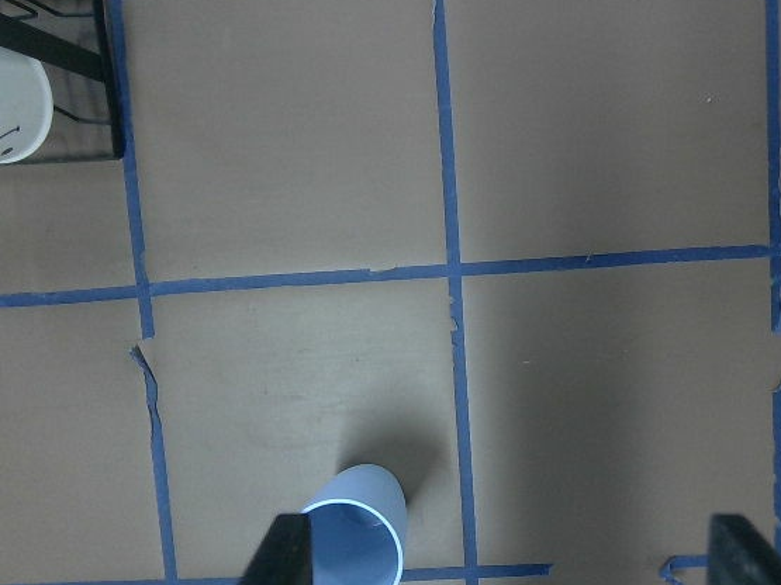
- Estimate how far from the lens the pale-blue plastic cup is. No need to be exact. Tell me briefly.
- Looks like 504 millimeters.
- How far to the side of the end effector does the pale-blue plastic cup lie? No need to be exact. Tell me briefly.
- About 83 millimeters to the left, I think.
